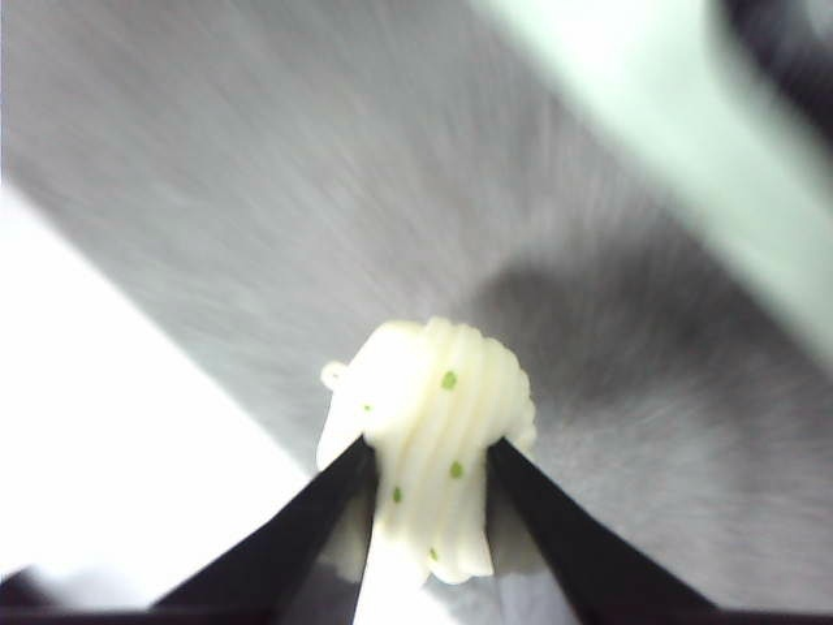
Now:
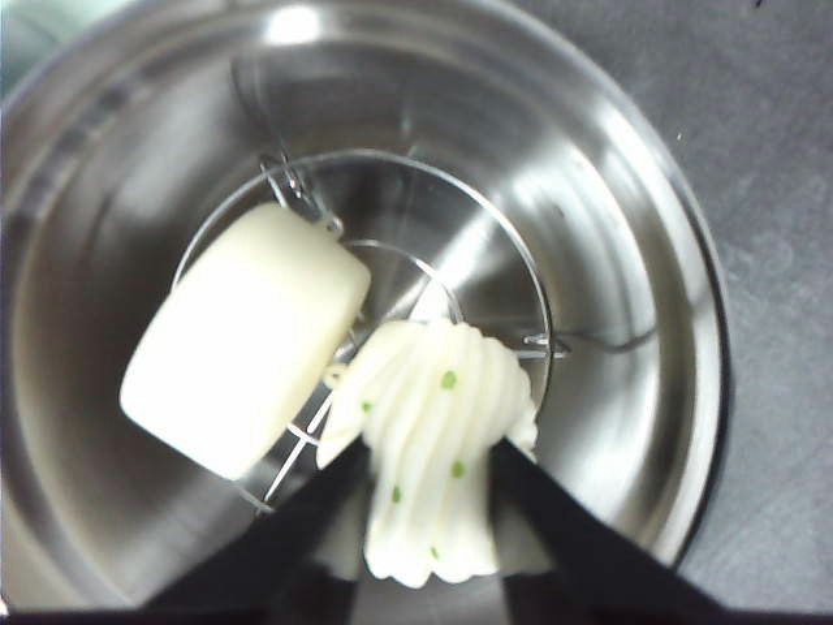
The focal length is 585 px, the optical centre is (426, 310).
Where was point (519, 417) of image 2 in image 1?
moved
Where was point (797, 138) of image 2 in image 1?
out of view
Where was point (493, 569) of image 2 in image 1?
moved
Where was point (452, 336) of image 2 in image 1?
moved
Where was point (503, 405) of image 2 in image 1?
moved
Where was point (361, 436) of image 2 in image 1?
moved
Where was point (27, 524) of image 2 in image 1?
out of view
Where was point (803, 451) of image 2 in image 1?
out of view
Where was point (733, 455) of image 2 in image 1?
out of view
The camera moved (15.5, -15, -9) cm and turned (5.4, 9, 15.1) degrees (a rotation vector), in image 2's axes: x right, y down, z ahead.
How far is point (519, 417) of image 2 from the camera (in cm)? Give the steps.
Match in image 1: it moved, so can't triangulate
Depth ≈ 11.6 cm
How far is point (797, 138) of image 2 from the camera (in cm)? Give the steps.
Match in image 1: out of view, so can't triangulate
Depth ≈ 23.5 cm
